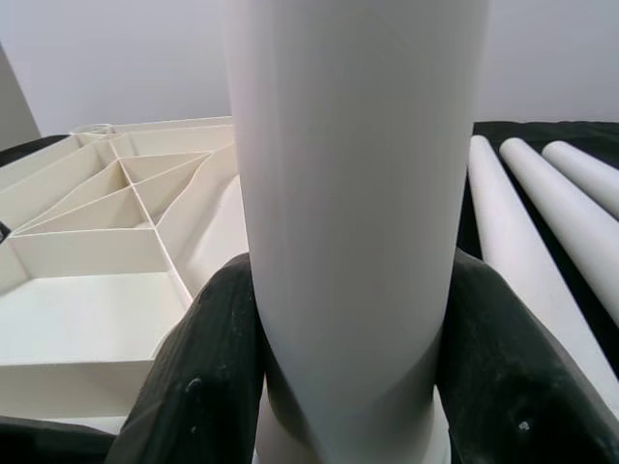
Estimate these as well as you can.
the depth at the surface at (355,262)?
Approx. 0.056 metres.
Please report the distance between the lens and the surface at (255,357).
Approx. 0.066 metres.
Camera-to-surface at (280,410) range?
Approx. 0.072 metres.
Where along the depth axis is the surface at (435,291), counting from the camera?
Approx. 0.062 metres.
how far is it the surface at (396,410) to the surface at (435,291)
Approx. 0.023 metres.
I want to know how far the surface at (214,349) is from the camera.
Approx. 0.058 metres.
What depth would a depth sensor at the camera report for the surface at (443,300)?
Approx. 0.066 metres.
